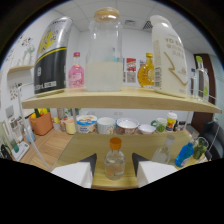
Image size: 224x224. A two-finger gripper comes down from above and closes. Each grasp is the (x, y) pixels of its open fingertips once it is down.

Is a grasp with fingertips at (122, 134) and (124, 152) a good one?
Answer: No

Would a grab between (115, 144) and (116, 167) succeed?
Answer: Yes

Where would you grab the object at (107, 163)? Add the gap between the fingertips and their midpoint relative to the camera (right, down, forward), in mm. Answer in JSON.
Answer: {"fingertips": [[97, 152], [132, 157]], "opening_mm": 59, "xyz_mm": [4, 71, 131]}

